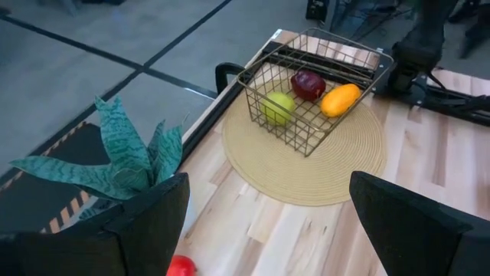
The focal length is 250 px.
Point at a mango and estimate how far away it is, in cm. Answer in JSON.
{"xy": [339, 97], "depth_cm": 56.9}
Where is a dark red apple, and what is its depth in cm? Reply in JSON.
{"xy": [308, 84], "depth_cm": 59.3}
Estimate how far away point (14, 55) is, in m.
2.40
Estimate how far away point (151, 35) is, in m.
2.61
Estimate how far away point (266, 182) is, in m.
0.50
